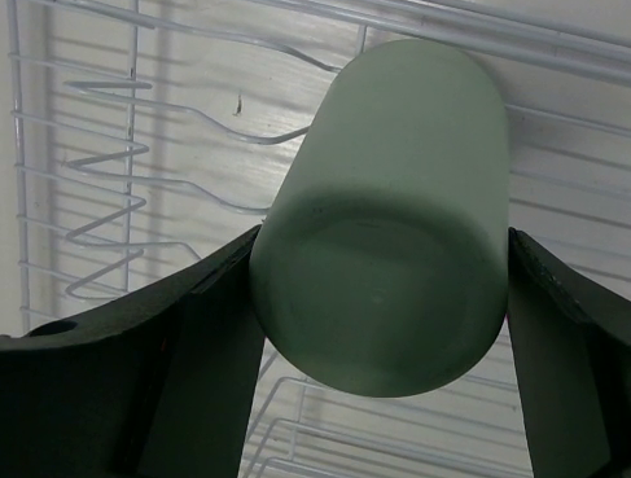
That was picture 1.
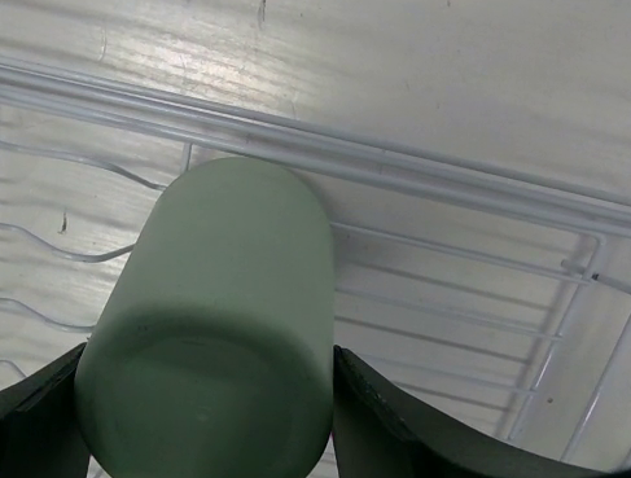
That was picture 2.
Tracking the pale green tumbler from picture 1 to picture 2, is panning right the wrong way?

yes

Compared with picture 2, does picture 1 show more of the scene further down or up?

down

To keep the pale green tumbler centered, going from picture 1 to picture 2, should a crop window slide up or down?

down

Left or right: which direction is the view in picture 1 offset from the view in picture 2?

left

